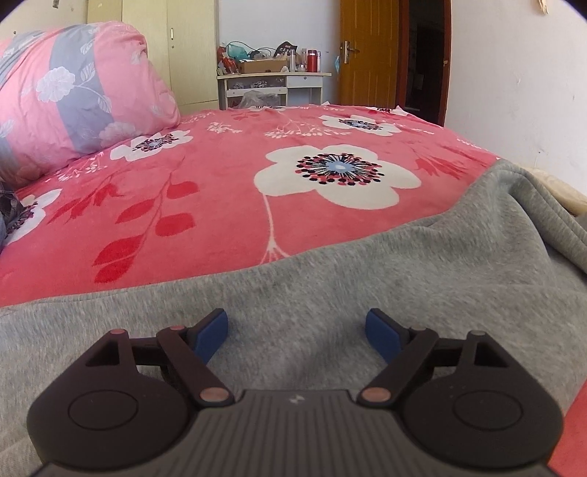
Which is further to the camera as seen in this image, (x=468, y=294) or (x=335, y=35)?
(x=335, y=35)

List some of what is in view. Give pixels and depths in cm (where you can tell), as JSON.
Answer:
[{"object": "rolled pink-and-grey quilt", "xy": [73, 92]}, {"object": "grey sweatshirt", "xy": [367, 279], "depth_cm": 17.2}, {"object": "bed", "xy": [228, 191], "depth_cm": 33.2}]

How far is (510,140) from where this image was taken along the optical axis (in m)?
1.202

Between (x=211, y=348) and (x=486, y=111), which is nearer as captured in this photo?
(x=211, y=348)

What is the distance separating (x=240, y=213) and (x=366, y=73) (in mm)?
2339

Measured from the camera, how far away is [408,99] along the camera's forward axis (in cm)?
242.4

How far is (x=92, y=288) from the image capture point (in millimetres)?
188

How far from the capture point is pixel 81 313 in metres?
0.144

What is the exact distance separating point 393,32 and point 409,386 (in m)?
2.843

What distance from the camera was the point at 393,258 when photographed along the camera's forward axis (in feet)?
0.615

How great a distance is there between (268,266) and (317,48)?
253.7 cm

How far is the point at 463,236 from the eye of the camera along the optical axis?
20.1 cm

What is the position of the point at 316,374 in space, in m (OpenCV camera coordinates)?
(0.010, 0.061, 0.125)

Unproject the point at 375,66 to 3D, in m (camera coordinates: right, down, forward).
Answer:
(0.703, -1.619, 1.953)

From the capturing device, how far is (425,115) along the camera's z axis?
2.346 meters

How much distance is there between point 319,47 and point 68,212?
8.065 feet

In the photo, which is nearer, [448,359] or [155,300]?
[448,359]

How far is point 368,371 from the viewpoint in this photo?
126mm
